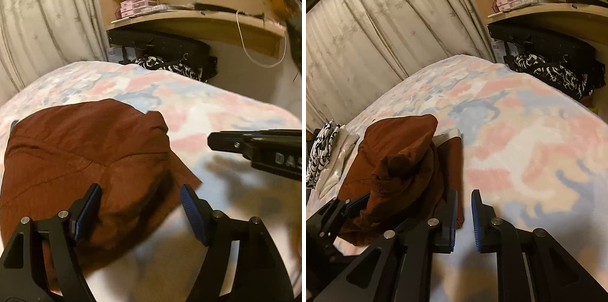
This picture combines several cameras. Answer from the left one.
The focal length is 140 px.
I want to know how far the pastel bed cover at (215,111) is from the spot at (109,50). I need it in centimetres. 141.4 centimetres
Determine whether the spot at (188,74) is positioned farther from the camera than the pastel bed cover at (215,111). yes
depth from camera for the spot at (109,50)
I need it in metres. 1.167 metres
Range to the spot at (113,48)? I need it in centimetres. 111.1 centimetres
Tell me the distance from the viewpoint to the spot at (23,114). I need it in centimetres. 42.7 centimetres
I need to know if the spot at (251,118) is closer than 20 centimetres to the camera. no
